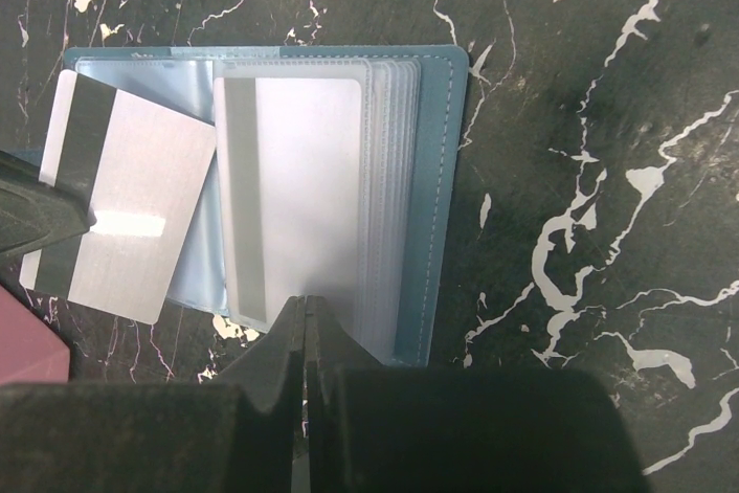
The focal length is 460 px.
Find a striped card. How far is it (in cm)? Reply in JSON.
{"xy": [128, 150], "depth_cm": 15.4}
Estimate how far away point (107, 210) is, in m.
0.16
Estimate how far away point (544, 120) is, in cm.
12.0
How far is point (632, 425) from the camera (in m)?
0.13
